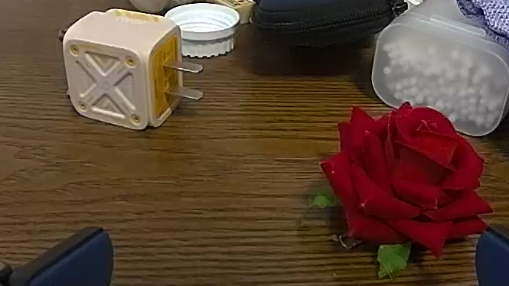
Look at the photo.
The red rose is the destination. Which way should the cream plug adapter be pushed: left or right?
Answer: right
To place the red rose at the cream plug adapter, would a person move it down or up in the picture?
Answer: up
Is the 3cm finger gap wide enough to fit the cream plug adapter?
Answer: no
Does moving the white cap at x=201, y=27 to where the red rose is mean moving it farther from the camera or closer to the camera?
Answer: closer
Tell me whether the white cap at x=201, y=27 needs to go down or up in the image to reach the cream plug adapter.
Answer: down
